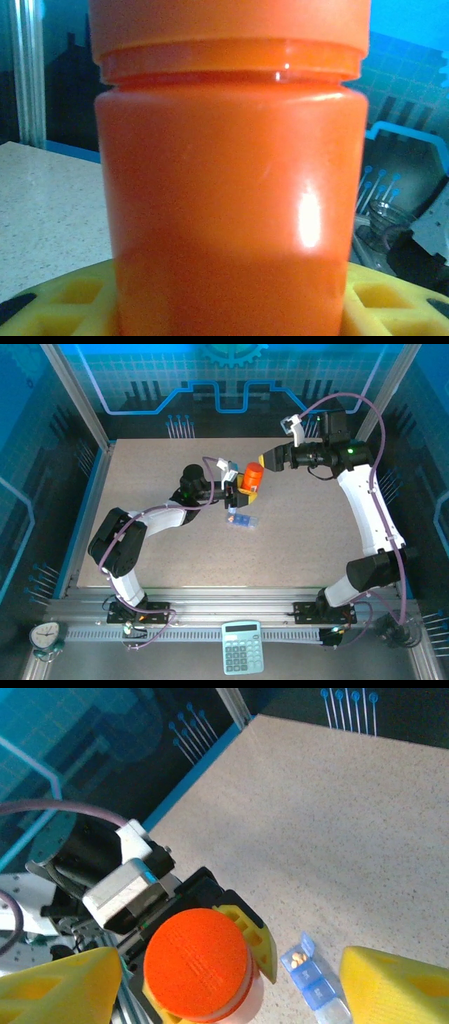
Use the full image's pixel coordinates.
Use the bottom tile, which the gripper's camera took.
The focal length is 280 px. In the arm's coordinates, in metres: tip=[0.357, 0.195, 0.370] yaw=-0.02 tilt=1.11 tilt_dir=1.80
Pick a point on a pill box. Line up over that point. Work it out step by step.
Pill box: at (319, 985)
Where the gripper would land: (354, 1020)
Error right in the image ≈ -0.034 m
Error up in the image ≈ 0.042 m
Image right, in the arm's axes = (cos(yaw), sin(yaw)) = (cos(-0.02), sin(-0.02)) = (1.000, -0.020)
Image up, in the arm's axes = (-sin(yaw), cos(yaw)) = (0.020, 1.000)
Move = error right * image right + error up * image up = -0.034 * (1.000, -0.020) + 0.042 * (0.020, 1.000) = (-0.033, 0.043) m
New position = tip + move = (0.357, 0.195) + (-0.033, 0.043) = (0.324, 0.238) m
Distance to move = sqrt((-0.033)^2 + 0.043^2) = 0.054 m
Lined up to begin with (within 0.02 m)? 0.054 >= 0.02, so no
